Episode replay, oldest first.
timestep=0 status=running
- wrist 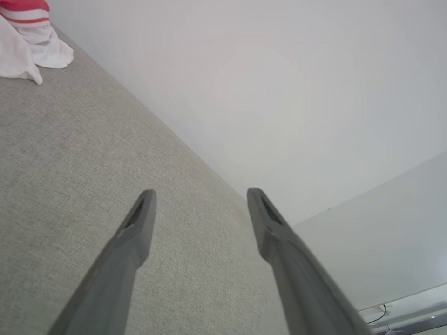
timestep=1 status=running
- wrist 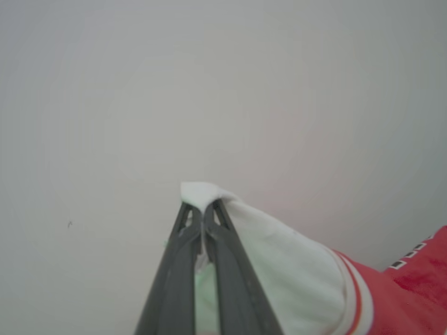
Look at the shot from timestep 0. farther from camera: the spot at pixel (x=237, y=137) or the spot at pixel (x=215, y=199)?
spot at pixel (x=237, y=137)
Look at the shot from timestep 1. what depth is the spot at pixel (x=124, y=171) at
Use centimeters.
31.2
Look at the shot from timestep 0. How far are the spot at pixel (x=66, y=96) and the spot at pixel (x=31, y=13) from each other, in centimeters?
10.5
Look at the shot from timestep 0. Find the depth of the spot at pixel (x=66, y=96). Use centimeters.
24.5
